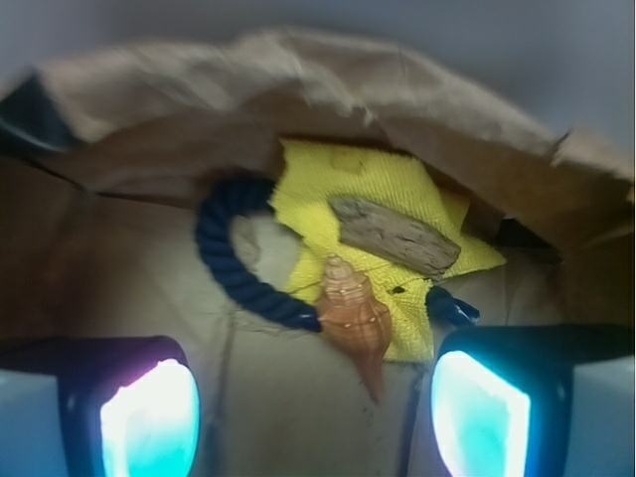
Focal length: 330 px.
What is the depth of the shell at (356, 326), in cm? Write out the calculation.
Real size ~ 3.1 cm
Edge pixels: (331, 343), (387, 307)
Size in pixels = sqrt((387 - 331)**2 + (343 - 307)**2) = 67 px
Distance from the camera = focal length * real size / size in pixels = 330 * 3.1 / 67 = 15.3 cm
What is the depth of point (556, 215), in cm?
11.3
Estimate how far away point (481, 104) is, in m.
0.095
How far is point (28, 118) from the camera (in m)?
0.076
